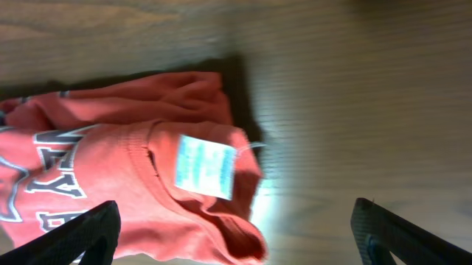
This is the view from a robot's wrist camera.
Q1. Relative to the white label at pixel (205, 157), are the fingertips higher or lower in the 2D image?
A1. lower

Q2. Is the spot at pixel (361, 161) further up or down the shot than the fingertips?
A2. up

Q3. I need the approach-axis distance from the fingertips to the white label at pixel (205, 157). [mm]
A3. 50

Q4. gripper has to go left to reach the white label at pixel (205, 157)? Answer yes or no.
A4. yes

